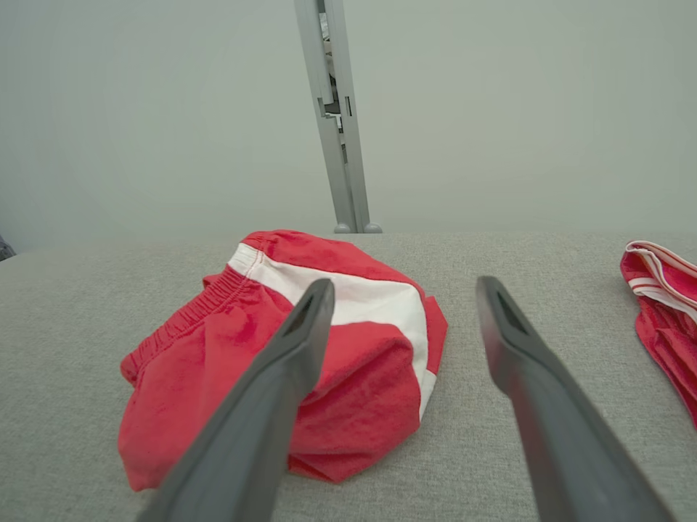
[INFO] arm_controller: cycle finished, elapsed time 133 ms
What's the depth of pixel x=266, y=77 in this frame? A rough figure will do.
69 cm
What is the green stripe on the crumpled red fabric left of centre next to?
The stripe on that fabric is white, not green, and it runs between red areas.
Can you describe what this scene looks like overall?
Crumpled fabric lies on a flat grey surface in front of pale upright panels, with a slotted metal post between them. A red and white piece with a gathered edge is left of centre, and another red piece with white stripes is partly visible at the right edge. Two dark grey gripper fingers reach in from the bottom.
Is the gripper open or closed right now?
It is open.
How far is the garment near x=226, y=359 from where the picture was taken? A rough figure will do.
19 cm
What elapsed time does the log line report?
133 ms
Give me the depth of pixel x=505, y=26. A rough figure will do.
55 cm
